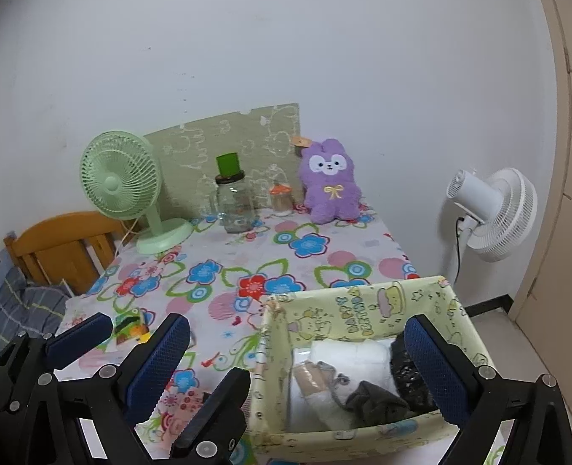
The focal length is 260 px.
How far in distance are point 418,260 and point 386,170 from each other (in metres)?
0.36

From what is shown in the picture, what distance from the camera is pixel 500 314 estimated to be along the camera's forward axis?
0.99 meters

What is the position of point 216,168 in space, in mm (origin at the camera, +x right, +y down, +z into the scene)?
(-193, -178, 690)

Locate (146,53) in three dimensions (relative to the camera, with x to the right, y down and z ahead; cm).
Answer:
(-39.3, -50.0, 51.7)

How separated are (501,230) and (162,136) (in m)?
0.94

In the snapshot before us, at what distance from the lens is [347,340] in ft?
0.90

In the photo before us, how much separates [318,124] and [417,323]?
0.63 m

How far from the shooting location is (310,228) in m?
0.59

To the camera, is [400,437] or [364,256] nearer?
[400,437]

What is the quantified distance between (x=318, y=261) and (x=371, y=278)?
107 mm

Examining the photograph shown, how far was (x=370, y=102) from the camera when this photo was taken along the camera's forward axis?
1.987ft

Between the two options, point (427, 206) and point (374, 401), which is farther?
point (427, 206)

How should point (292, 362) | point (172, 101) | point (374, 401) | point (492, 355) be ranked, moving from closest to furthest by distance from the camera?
point (374, 401)
point (292, 362)
point (172, 101)
point (492, 355)

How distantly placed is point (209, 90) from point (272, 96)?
0.17m

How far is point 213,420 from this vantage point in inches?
2.34

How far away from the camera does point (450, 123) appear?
61.7 cm

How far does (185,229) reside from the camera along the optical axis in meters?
0.66

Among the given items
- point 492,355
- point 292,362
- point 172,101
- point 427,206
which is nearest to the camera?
point 292,362

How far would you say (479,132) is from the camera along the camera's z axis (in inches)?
24.32

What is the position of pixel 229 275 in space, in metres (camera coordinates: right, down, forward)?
(-0.104, 0.079, 0.468)

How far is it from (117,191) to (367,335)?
54.1 centimetres

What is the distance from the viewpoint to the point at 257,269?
477 mm

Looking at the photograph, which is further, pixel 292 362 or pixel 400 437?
pixel 292 362
